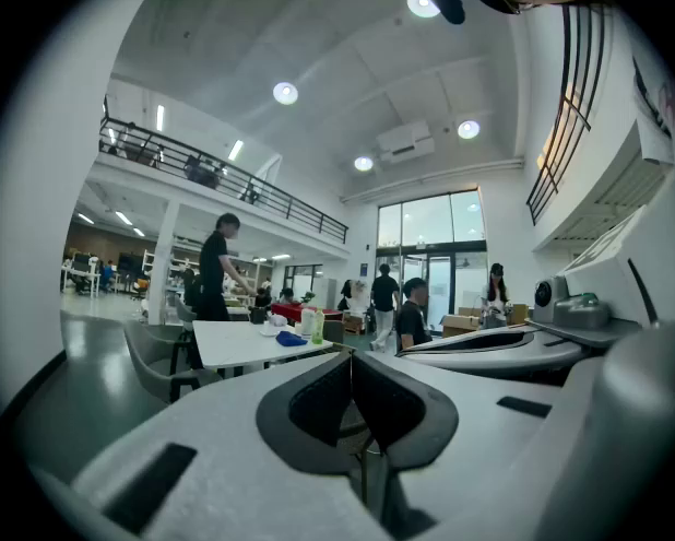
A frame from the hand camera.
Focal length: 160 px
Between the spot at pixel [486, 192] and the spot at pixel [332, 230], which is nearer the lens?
The spot at pixel [486, 192]
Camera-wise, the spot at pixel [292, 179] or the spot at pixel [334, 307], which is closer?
The spot at pixel [292, 179]
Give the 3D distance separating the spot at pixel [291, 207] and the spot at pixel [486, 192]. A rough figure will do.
5.8 meters
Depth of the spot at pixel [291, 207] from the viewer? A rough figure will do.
4.6 meters
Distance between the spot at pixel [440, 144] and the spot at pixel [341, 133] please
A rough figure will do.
3.0 meters
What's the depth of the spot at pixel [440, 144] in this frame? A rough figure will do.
3.7 meters
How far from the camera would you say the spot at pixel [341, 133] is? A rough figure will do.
4.1 meters
